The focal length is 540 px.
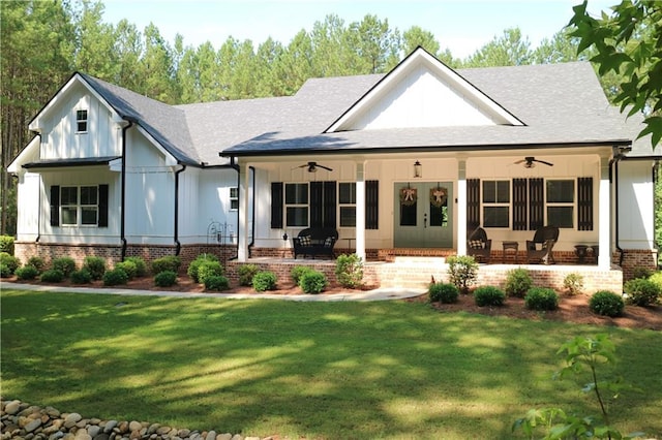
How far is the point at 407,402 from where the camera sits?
19.0 ft

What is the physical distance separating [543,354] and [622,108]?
5999 millimetres

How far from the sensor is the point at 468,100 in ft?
48.9

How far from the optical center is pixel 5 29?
26828 mm

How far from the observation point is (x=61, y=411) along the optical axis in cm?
589

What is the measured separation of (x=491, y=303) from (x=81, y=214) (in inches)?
560

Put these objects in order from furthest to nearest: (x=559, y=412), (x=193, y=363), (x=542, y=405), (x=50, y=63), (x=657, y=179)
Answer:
(x=50, y=63) > (x=657, y=179) > (x=193, y=363) > (x=542, y=405) > (x=559, y=412)

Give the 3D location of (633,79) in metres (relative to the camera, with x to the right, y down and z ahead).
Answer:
(1.30, -0.61, 2.34)

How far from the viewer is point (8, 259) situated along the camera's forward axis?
17609 millimetres

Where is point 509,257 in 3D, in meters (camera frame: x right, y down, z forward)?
(5.13, 1.09, 15.66)

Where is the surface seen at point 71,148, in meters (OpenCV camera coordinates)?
(-8.88, -2.46, 18.66)

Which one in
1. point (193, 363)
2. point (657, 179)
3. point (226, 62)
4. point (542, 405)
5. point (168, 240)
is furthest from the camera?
point (226, 62)

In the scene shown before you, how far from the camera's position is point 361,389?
6.23 metres

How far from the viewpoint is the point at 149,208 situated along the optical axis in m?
18.0

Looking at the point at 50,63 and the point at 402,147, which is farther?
the point at 50,63

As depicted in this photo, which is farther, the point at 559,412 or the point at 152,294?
the point at 152,294

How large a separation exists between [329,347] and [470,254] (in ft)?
24.4

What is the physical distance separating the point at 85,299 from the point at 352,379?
8592 mm

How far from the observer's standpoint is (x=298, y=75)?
1495 inches

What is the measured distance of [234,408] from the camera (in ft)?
18.8

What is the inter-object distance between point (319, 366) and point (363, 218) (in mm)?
7452

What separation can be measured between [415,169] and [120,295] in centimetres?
909

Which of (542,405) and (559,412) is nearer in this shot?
(559,412)
